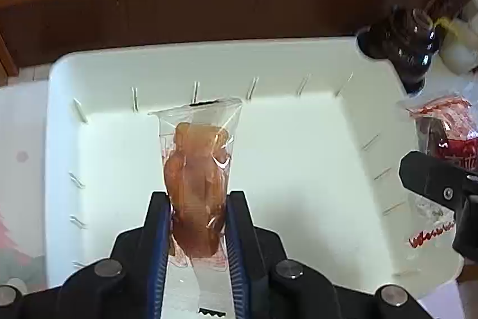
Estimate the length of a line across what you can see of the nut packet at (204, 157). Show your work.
True size ≈ 5.1 cm
Opposite edges: (196, 103), (219, 244)
Size in the image = √((219 − 196)² + (244 − 103)²) = 143 px
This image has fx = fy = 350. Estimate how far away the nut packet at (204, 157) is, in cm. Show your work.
Depth = focal length × true size / size in the image = 350 × 5.1 / 143 = 12.5 cm
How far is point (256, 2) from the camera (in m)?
1.091
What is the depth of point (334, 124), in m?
0.357
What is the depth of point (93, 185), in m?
0.301
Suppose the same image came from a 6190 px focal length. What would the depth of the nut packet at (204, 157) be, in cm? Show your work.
Depth = focal length × true size / size in the image = 6190 × 5.1 / 143 = 220.8 cm
